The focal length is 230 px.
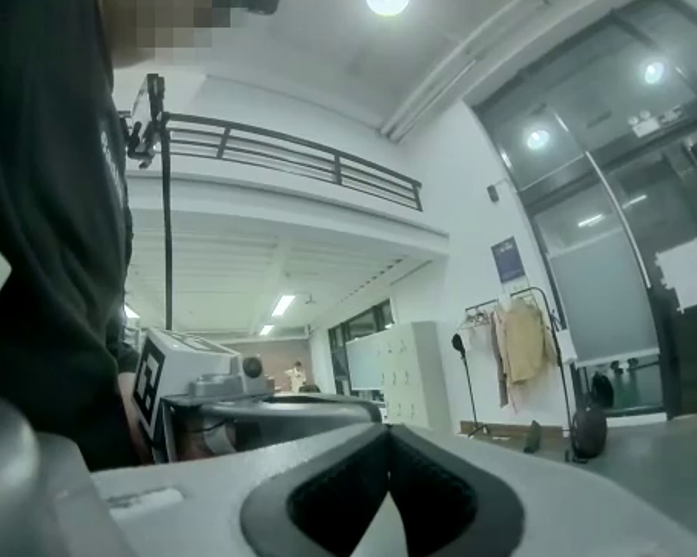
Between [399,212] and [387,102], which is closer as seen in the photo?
[399,212]

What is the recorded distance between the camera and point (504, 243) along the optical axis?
6.902ft

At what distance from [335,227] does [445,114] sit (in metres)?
2.607

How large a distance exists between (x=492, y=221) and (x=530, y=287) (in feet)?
2.881

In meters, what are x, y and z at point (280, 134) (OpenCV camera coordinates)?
(-0.776, -1.570, 2.375)

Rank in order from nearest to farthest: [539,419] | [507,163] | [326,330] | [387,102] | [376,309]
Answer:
[539,419] → [507,163] → [387,102] → [376,309] → [326,330]

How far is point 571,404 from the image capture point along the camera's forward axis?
4.320ft

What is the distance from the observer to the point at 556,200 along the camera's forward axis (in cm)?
185.2

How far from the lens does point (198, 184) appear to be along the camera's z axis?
1667 mm

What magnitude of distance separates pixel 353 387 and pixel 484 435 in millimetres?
2883

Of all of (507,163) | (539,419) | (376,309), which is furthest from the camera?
(376,309)

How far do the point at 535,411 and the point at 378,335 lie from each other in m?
2.280

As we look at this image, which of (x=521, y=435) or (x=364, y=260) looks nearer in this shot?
(x=521, y=435)

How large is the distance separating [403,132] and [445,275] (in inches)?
94.67

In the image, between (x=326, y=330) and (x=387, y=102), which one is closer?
(x=387, y=102)

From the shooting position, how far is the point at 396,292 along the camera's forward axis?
3.601 metres

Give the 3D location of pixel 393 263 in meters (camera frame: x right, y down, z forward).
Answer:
(0.694, -0.245, 3.545)

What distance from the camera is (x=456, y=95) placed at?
8.960 ft

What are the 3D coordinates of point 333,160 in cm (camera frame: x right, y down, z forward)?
(-19.9, -139.6, 266.0)

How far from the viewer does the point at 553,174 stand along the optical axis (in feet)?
5.988

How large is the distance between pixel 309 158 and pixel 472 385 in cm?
318.7

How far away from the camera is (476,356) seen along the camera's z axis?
7.343ft

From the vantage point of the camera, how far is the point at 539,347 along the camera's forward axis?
1535 mm
